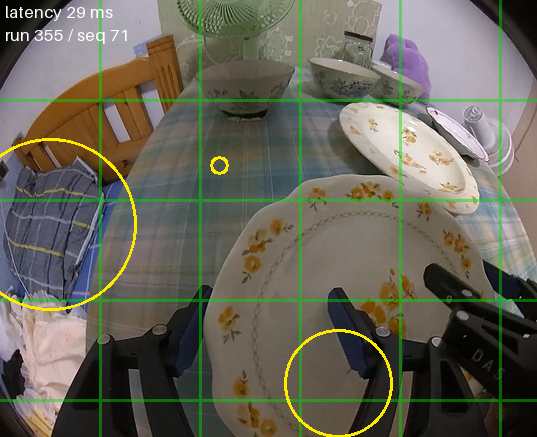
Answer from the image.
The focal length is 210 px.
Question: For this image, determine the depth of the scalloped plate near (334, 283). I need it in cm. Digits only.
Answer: 12.6

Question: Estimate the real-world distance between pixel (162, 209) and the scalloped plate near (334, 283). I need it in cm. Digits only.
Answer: 15.1

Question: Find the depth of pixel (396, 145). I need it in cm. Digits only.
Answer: 21.6

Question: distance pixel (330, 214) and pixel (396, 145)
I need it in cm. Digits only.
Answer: 17.9

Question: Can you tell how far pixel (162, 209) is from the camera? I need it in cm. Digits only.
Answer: 16.4

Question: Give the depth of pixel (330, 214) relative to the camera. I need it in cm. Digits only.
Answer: 13.8

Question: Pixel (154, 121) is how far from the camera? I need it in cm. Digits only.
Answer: 51.1

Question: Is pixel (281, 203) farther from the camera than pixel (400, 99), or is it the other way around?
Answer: pixel (400, 99)

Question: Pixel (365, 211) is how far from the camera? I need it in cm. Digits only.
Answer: 14.1

